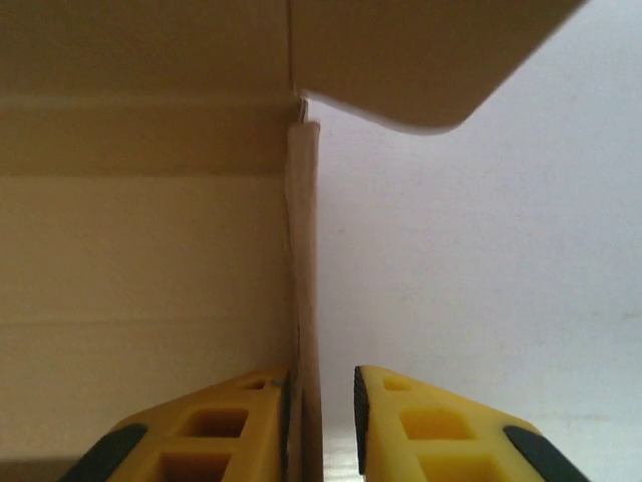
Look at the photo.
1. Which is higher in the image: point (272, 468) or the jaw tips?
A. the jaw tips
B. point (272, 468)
A. the jaw tips
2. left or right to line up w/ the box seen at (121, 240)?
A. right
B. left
B. left
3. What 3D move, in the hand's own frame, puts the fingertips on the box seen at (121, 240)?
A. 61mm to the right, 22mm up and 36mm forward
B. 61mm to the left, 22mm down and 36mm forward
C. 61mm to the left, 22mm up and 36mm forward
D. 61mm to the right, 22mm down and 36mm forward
C. 61mm to the left, 22mm up and 36mm forward
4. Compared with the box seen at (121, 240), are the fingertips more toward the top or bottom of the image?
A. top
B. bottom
B. bottom
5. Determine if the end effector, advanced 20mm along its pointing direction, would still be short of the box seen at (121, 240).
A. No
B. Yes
B. Yes
